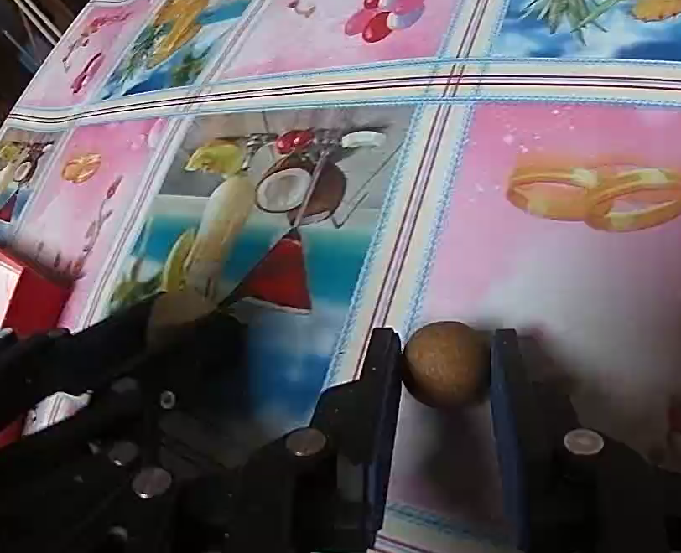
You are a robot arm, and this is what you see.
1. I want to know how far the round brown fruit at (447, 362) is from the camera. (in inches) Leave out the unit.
4.4
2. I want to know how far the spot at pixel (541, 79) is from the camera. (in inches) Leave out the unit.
6.0
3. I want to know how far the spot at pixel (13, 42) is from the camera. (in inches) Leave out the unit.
117.1
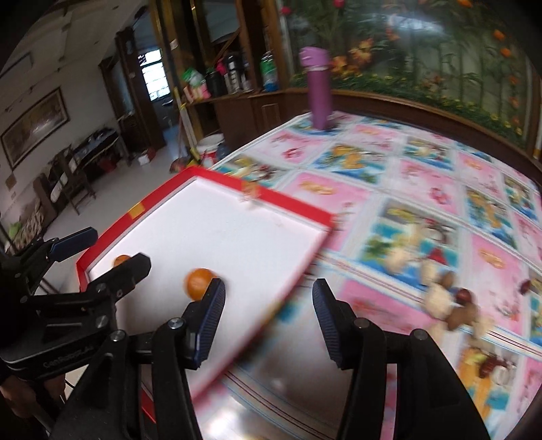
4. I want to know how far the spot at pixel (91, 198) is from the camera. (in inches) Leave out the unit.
92.8
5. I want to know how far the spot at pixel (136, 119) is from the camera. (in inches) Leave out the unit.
107.6
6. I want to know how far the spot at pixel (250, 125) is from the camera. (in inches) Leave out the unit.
55.9
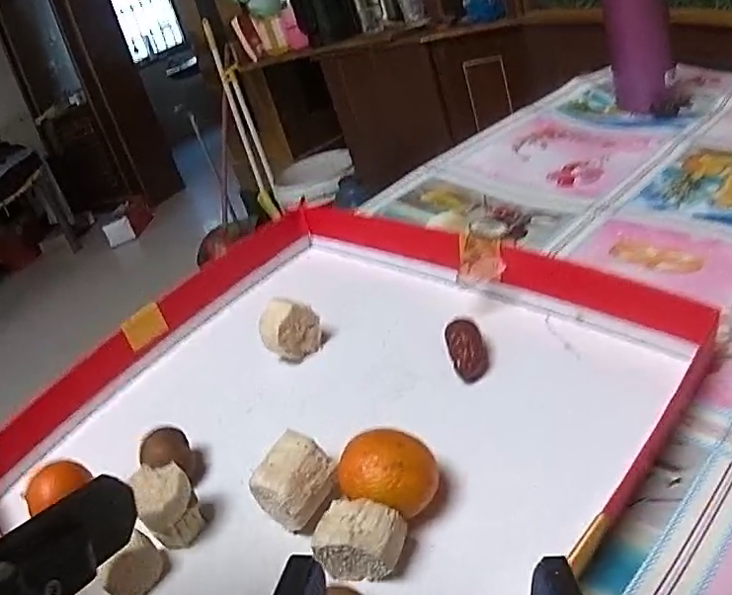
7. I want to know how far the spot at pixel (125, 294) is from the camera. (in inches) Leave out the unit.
100.1
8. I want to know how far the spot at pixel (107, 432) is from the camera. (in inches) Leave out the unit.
11.3
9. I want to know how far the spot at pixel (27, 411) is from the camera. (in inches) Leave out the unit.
11.0
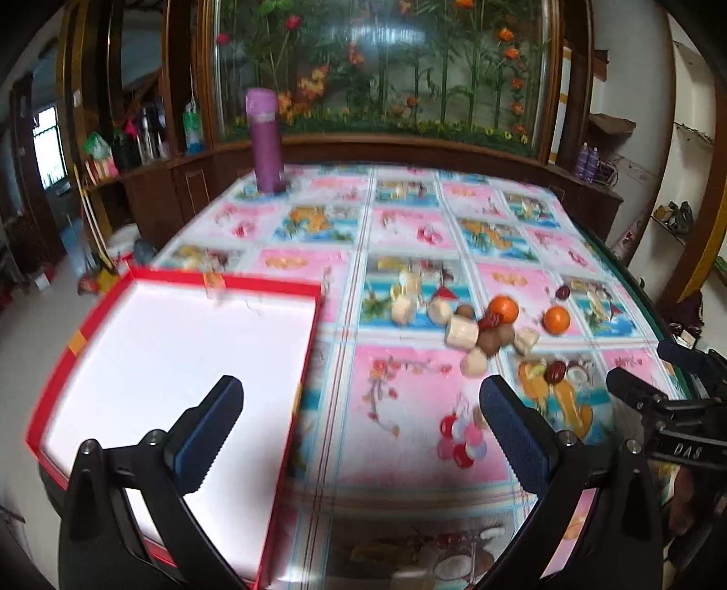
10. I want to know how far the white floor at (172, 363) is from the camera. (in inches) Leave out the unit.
8.2
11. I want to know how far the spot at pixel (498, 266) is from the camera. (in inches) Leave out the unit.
13.7
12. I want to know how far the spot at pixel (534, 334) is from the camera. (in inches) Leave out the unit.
8.9
